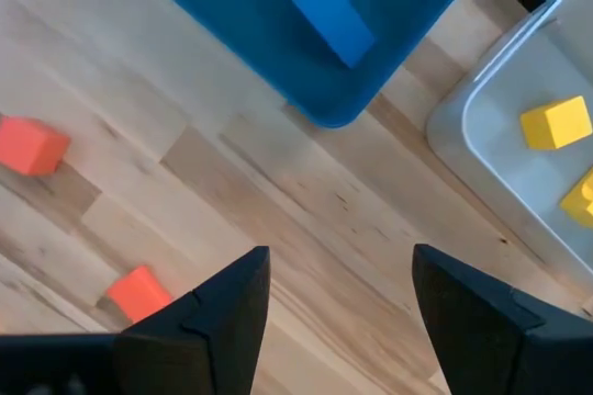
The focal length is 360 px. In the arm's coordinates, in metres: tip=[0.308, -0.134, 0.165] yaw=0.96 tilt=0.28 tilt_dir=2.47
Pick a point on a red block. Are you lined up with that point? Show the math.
Red block: at (28, 147)
Going straight down, the gripper lands at: (321, 203)
Offset right in the image ≈ -0.198 m
Offset up in the image ≈ 0.041 m
Image right, in the arm's axes = (cos(yaw), sin(yaw)) = (cos(0.96), sin(0.96)) = (0.574, 0.819)
Image up, in the arm's axes = (-sin(yaw), cos(yaw)) = (-0.819, 0.574)
Move = offset right * image right + offset up * image up = -0.198 * (0.574, 0.819) + 0.041 * (-0.819, 0.574) = (-0.147, -0.139) m
Goal = tip + move = (0.308, -0.134) + (-0.147, -0.139) = (0.161, -0.273) m
Distance to move = sqrt((-0.147)^2 + (-0.139)^2) = 0.202 m
Lined up (within 0.02 m)? 0.202 >= 0.02, so no
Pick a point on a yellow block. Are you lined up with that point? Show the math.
Yellow block: at (558, 125)
Going straight down, the gripper lands at: (321, 203)
Offset right in the image ≈ 0.168 m
Offset up in the image ≈ 0.059 m
Image right, in the arm's axes = (cos(yaw), sin(yaw)) = (cos(0.96), sin(0.96)) = (0.574, 0.819)
Image up, in the arm's axes = (-sin(yaw), cos(yaw)) = (-0.819, 0.574)
Move = offset right * image right + offset up * image up = 0.168 * (0.574, 0.819) + 0.059 * (-0.819, 0.574) = (0.048, 0.171) m
Goal = tip + move = (0.308, -0.134) + (0.048, 0.171) = (0.356, 0.037) m
Distance to move = sqrt(0.048^2 + 0.171^2) = 0.178 m
Lined up (within 0.02 m)? 0.178 >= 0.02, so no
